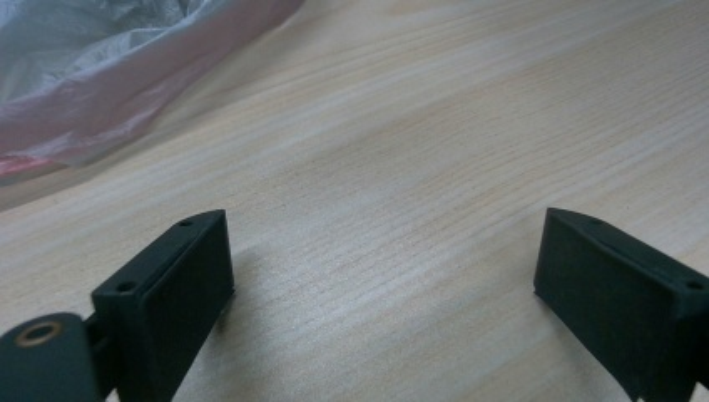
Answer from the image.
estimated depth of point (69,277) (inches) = 4
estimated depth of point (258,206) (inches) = 5
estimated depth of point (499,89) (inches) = 5
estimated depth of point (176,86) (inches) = 5
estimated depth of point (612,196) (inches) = 5
